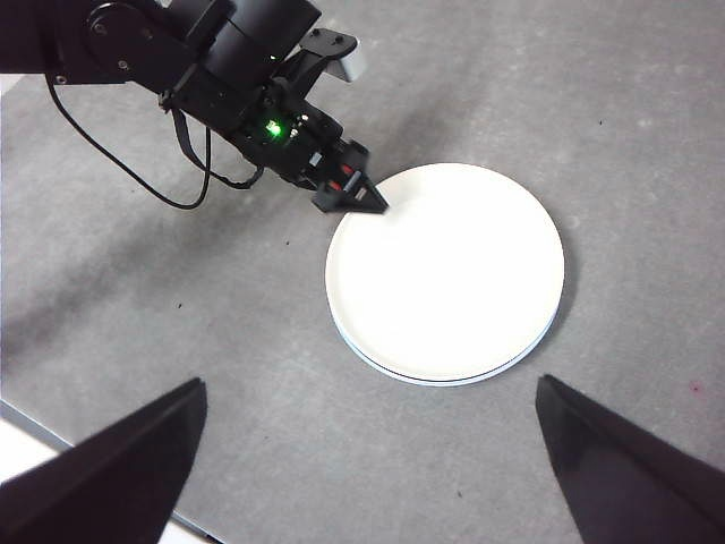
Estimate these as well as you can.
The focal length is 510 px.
Q1. Do you know how far the fingertips are from the white plate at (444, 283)?
A1. 34.8 cm.

